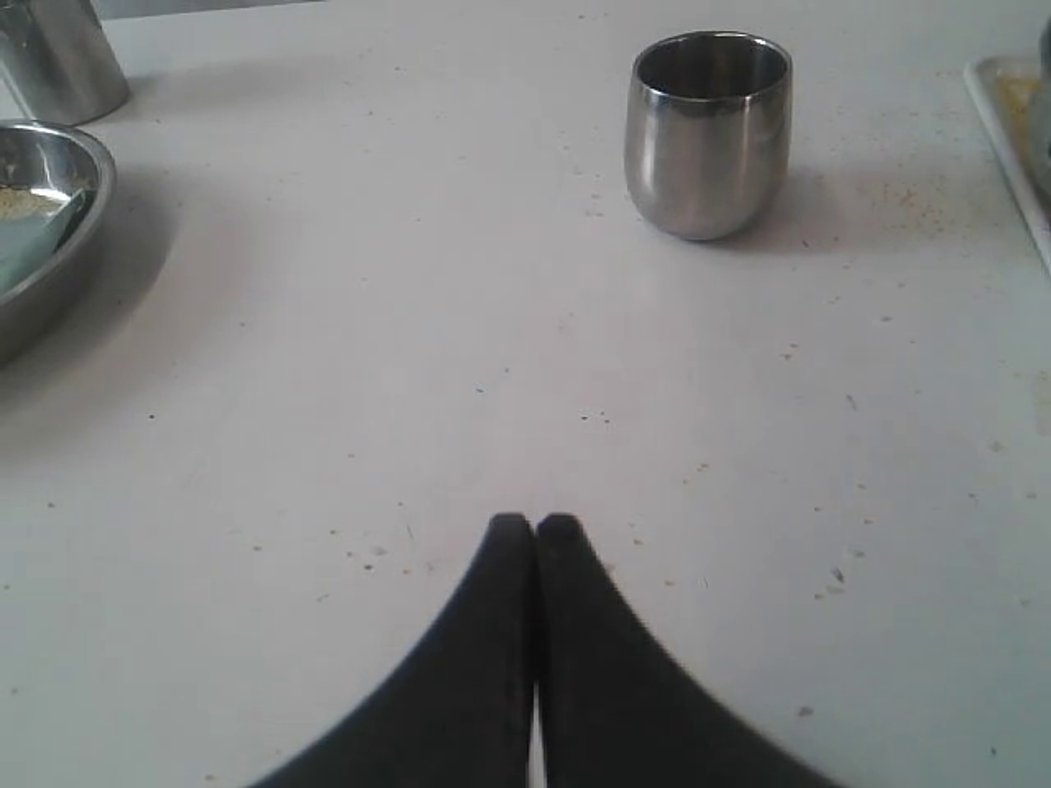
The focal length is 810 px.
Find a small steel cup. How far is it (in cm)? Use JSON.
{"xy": [710, 102], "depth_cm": 32.3}
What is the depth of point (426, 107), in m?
0.51
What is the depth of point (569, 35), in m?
0.57
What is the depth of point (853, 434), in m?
0.29
